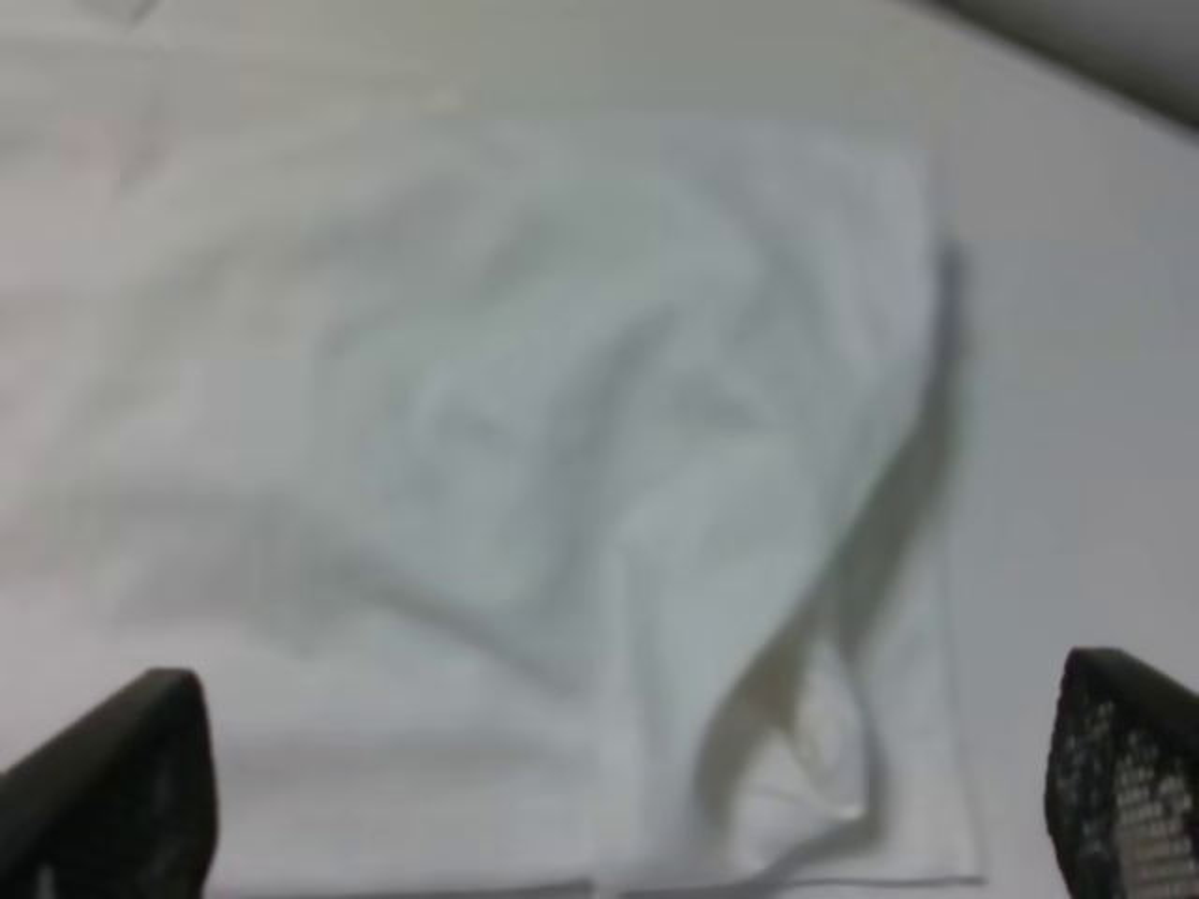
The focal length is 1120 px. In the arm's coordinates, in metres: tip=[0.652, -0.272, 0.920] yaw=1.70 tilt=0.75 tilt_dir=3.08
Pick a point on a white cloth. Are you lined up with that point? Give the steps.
White cloth: pixel (469, 439)
Where the gripper would land if it went straight down: (497, 811)
Gap right in the picture ≈ -0.009 m
Gap up in the picture ≈ 0.097 m
Picture right, in the arm's axes = (cos(yaw), sin(yaw)) = (cos(1.70), sin(1.70)) = (-0.129, 0.992)
Picture up, in the arm's axes = (-sin(yaw), cos(yaw)) = (-0.992, -0.129)
Move = gap right × picture right + gap up × picture up = -0.009 × (-0.129, 0.992) + 0.097 × (-0.992, -0.129) = (-0.095, -0.021) m
New position = tip + move = (0.652, -0.272) + (-0.095, -0.021) = (0.557, -0.293) m
Distance to move = √((-0.095)² + (-0.021)²) = 0.097 m
Lined up (within 0.02 m)? 0.097 ≥ 0.02, so no
